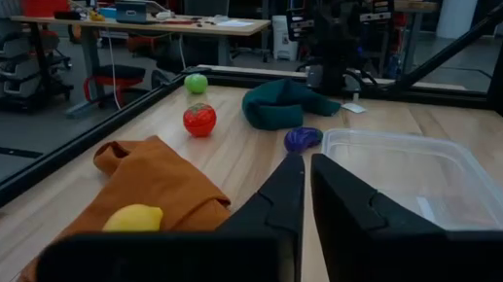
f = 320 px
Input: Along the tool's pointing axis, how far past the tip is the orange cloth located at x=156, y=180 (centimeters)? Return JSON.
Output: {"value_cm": 20.6}
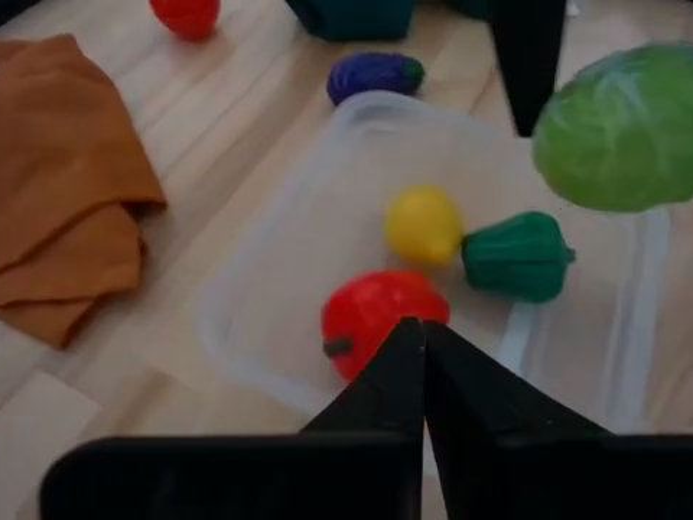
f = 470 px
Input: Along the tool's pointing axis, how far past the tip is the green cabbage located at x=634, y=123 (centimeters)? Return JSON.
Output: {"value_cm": 1.7}
